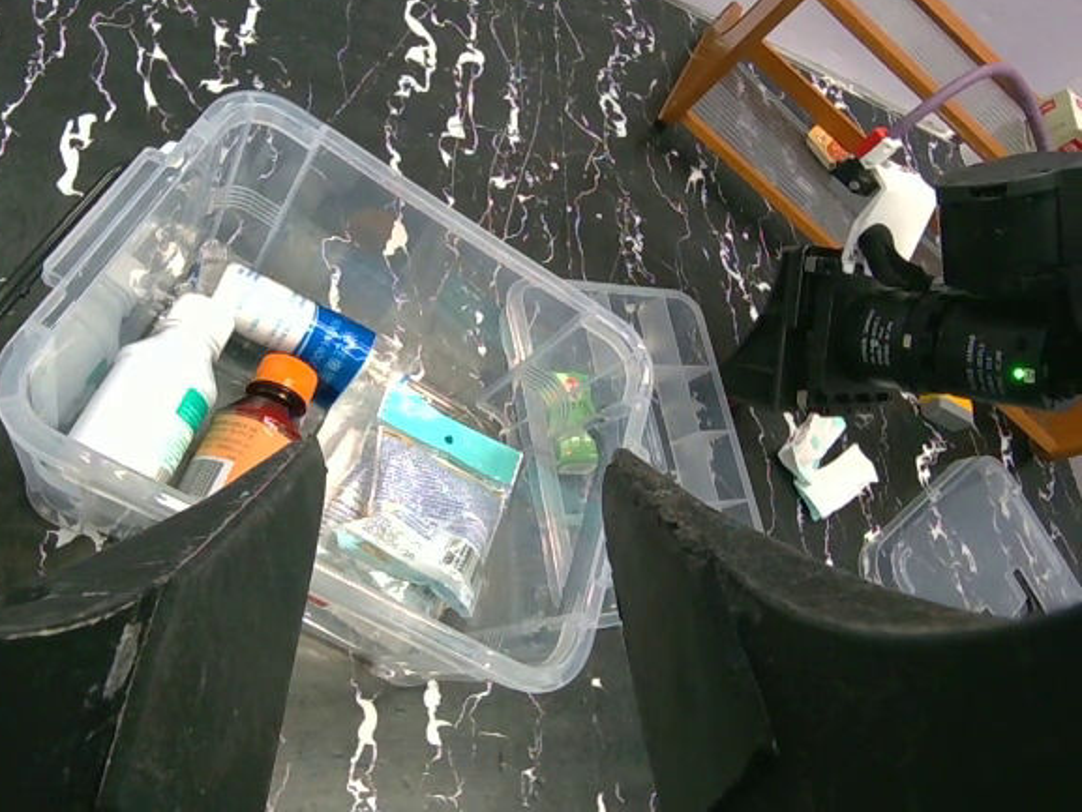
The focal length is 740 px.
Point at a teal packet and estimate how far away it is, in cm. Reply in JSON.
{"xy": [441, 475], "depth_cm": 34.9}
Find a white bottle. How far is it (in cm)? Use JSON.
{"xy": [141, 419], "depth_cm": 29.5}
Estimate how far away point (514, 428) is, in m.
0.412
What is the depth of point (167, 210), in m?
0.273
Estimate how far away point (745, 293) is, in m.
0.581
